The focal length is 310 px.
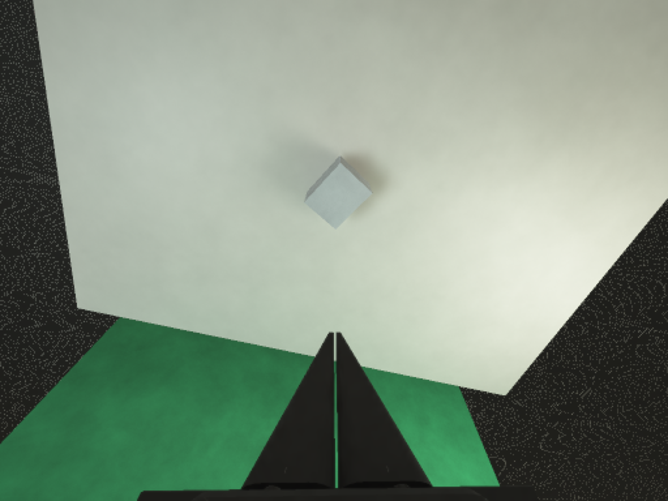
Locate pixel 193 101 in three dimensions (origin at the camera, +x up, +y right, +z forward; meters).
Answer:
(0.203, -0.191, 0.416)

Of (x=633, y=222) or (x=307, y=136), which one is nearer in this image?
(x=307, y=136)

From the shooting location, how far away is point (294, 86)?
407 mm

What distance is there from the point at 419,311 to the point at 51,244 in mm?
1639

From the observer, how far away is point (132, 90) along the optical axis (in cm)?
41.0

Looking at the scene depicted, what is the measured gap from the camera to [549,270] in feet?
1.767

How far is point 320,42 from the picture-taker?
0.384 metres

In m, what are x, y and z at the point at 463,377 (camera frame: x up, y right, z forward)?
(-0.278, 0.284, 0.667)

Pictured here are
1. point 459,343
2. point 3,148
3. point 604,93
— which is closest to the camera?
point 604,93

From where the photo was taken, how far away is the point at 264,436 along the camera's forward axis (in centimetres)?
61.9

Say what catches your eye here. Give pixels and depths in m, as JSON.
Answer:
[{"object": "block", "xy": [338, 192], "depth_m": 0.421}]

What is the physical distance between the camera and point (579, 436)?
2.013 m

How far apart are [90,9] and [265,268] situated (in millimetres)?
404

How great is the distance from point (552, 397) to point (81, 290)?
91.66 inches

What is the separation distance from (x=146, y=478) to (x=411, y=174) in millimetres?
658

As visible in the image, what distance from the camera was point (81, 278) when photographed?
0.552m

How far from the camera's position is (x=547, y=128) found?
0.429 metres

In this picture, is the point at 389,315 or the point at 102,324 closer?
the point at 389,315
